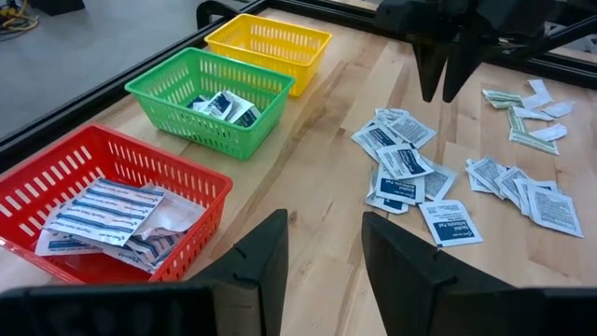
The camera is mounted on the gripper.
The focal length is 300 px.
Only counting the approach direction, the green basket seen at (198, 73) is forward of the fingertip plane by 31.6 centimeters.
Aligning the claw with the green basket seen at (198, 73) in the gripper's own frame takes 14.6 centimeters left and 4.1 centimeters up.
In this image, the depth of the red basket seen at (96, 153) is roughly 27.5 centimeters.
Centering the tool tip on the red basket seen at (96, 153) calls for a sideways translation of 19.8 centimeters left.
